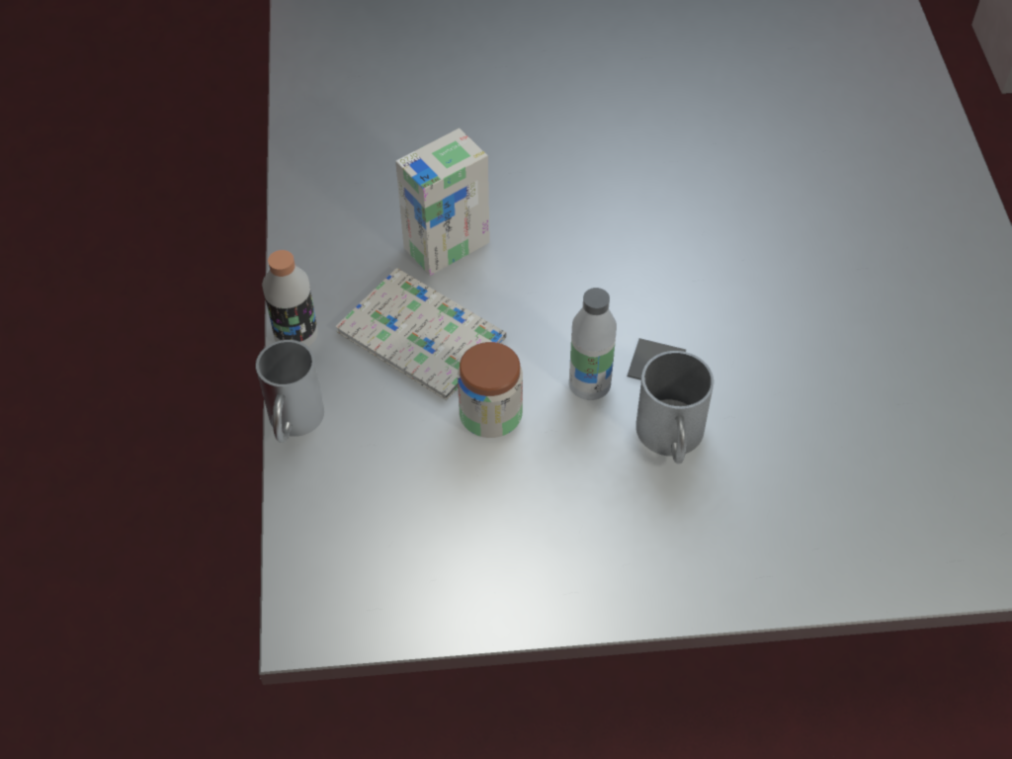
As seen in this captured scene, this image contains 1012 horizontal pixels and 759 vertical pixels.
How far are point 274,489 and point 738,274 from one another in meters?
0.65

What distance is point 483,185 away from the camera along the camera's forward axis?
5.670 ft

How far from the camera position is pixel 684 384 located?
1.64 m

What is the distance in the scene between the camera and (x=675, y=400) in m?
1.67

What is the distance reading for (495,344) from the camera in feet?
5.24

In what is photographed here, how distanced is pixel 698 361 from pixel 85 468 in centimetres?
155.4

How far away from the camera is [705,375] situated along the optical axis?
1.59 meters

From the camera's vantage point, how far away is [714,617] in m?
1.50

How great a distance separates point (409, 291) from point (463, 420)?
0.711 feet

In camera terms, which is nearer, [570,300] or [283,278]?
[283,278]

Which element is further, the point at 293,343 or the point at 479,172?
the point at 479,172

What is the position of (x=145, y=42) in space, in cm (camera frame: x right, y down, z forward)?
(-90.0, -84.0, 346.5)

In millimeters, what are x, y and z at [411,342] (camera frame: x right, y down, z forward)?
(-116, -46, 1710)

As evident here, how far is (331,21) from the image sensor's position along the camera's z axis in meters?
2.09

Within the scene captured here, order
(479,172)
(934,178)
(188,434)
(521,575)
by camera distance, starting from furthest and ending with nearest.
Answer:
1. (188,434)
2. (934,178)
3. (479,172)
4. (521,575)

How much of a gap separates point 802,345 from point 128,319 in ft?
5.55

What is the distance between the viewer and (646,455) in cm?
162.5
